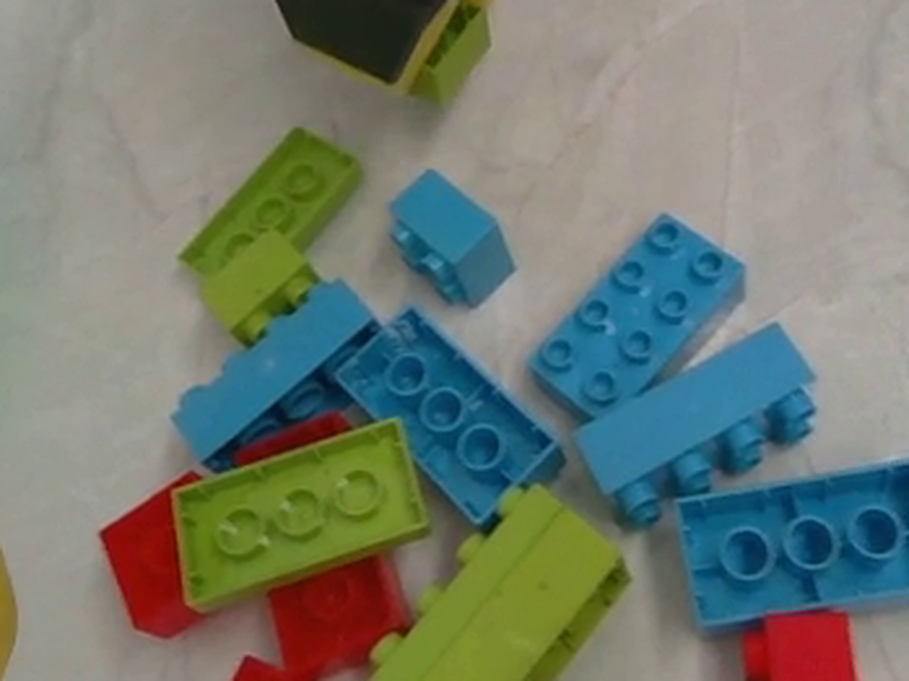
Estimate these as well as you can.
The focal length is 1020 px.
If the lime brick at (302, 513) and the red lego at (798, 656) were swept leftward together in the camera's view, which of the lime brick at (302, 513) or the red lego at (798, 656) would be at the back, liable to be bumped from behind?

the red lego

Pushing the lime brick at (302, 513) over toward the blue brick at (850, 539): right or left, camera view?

right

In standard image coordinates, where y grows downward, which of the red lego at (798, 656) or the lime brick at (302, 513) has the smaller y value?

the lime brick

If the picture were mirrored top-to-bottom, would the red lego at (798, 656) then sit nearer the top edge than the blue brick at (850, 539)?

yes

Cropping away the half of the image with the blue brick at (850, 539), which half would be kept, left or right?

left

